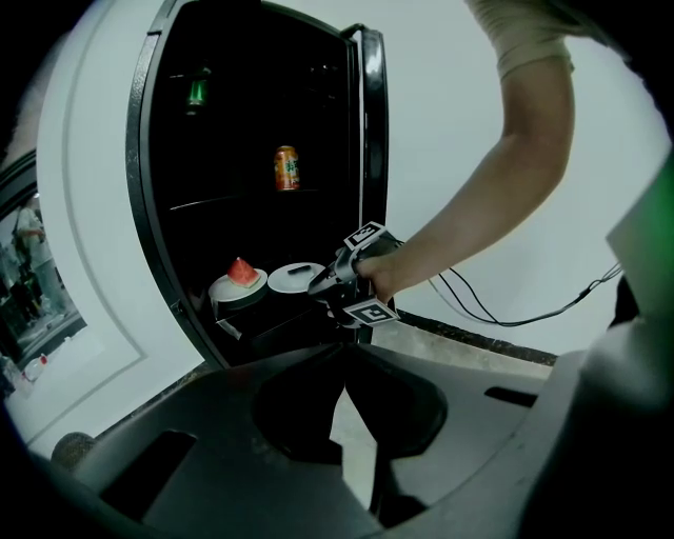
Query: For this image, determine the depth of point (x=432, y=211). Measure in inches. Number only.
Result: 21.5
Query: Estimate how far from the lens point (x=224, y=294) is. Measure in inches. Number only.
Result: 12.3
Query: How far back from point (x=355, y=299) is point (x=364, y=123) along the optical axis? Measure in inches. Number only.
Result: 1.7
Query: Please estimate how far point (x=433, y=297) lies from point (x=432, y=211). Measure in inches. Number only.
Result: 15.4
Query: What is the distance between the camera and point (x=453, y=145)? Measure in inches. Number only.
Result: 16.1
Query: Between point (x=433, y=297) and point (x=353, y=250), which is nearer the lens?
Result: point (x=353, y=250)
